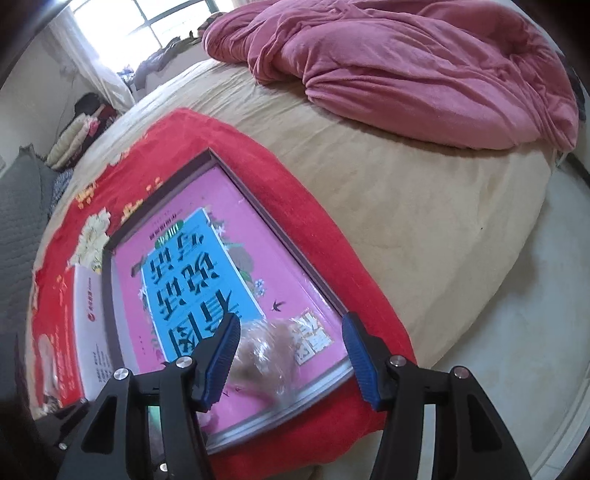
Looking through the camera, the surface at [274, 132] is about 299 millimetres away.
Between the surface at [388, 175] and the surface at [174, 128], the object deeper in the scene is the surface at [174, 128].
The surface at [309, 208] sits 203 millimetres from the camera.
